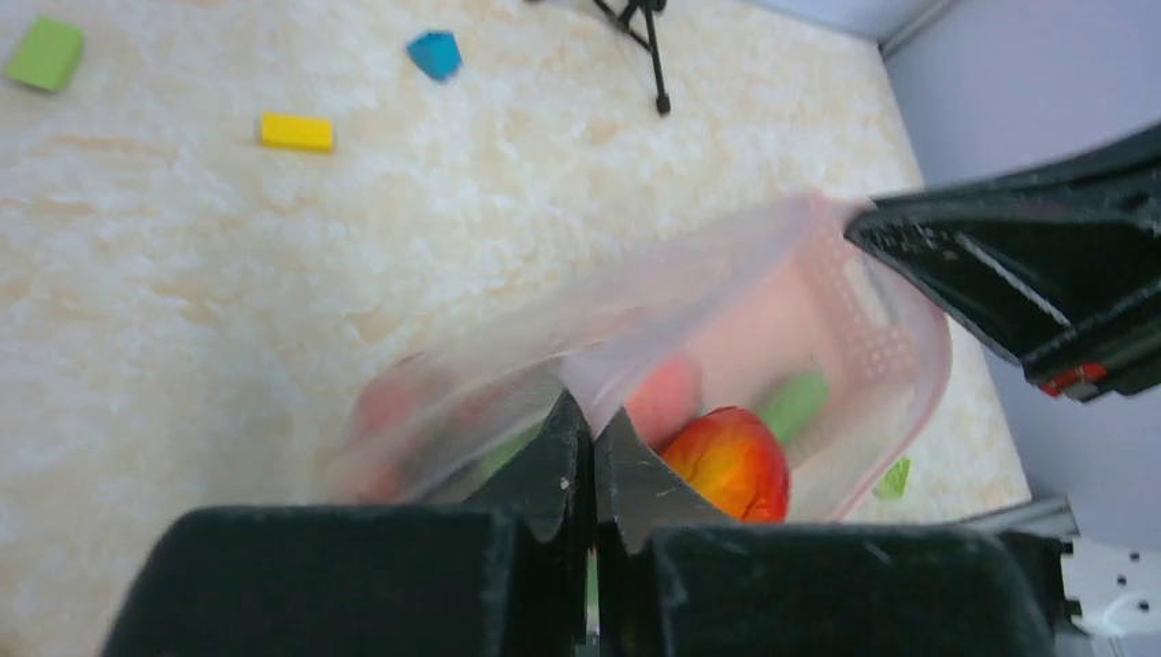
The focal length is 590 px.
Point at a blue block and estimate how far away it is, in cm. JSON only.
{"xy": [433, 51], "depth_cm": 52.2}
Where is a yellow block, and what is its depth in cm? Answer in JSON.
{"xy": [300, 133], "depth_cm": 46.0}
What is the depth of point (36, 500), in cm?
33.6
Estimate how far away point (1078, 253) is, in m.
0.19
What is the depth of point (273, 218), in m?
0.44
